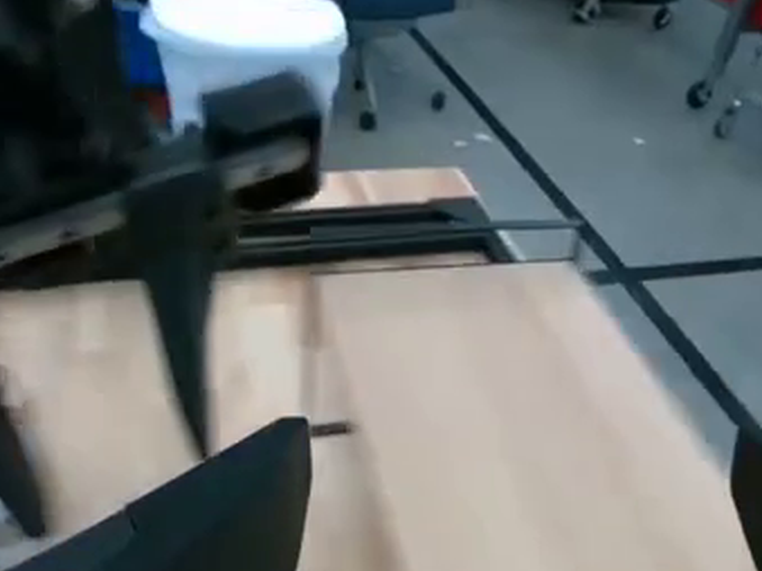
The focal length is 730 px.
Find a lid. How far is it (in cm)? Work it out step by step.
Pixel: (216, 19)
Edge pixels: (149, 16), (344, 25)
Apparent span = sqrt((344 - 149)**2 + (25 - 16)**2) = 195 px
Real span ~ 43.1 cm
Distance = focal length * real span / apparent span = 730 * 43.1 / 195 = 161.3 cm
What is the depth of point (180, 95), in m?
1.676
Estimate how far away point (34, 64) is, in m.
0.170
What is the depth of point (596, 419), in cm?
42.8
